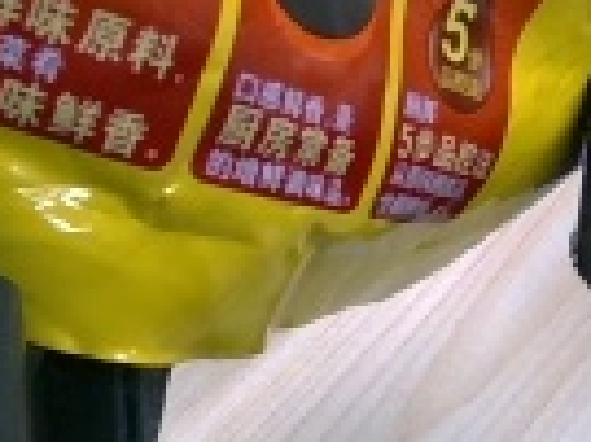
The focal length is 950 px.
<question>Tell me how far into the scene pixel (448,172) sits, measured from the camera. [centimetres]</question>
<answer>9.4</answer>
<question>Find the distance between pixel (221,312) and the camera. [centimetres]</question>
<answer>8.7</answer>
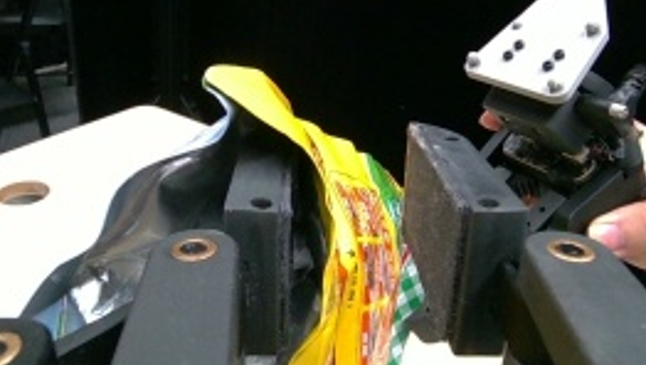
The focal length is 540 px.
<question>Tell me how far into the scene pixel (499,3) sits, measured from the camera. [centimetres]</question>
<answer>85.1</answer>
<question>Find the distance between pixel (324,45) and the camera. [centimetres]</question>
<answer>112.7</answer>
